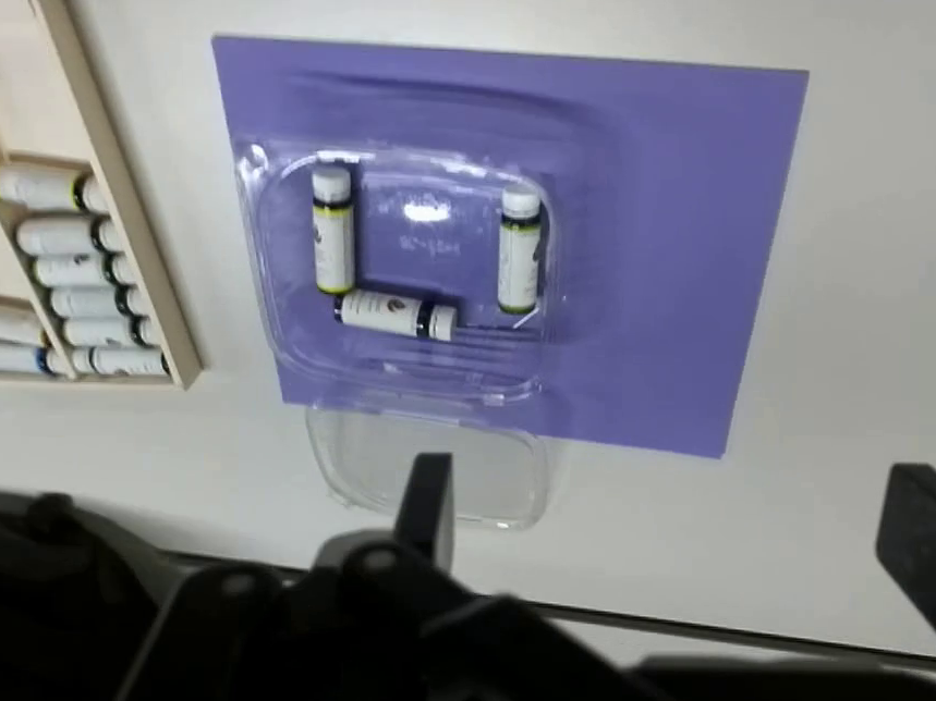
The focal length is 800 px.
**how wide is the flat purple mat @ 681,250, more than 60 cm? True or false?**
false

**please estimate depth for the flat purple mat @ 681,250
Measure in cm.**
roughly 48.2 cm

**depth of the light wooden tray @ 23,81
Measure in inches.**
roughly 19.4 in

